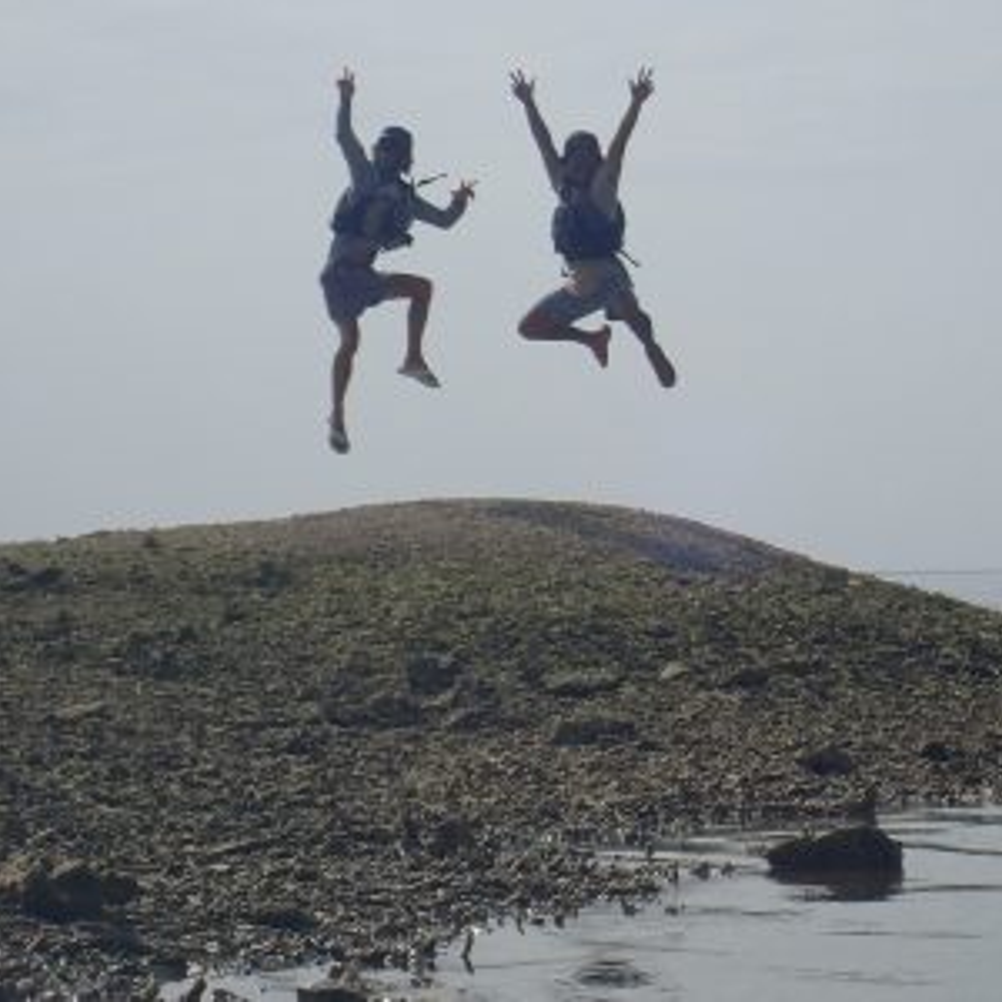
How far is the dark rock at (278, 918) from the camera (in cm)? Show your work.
Opposite edges: (250, 913), (316, 922)
Real span ≈ 37.0 cm
Span in the image = √((316 − 250)² + (922 − 913)²) = 67 px
Focal length ≈ 2630 px
Depth = focal length × real span ÷ span in the image = 2630 × 37.0 ÷ 67 = 1452.4 cm
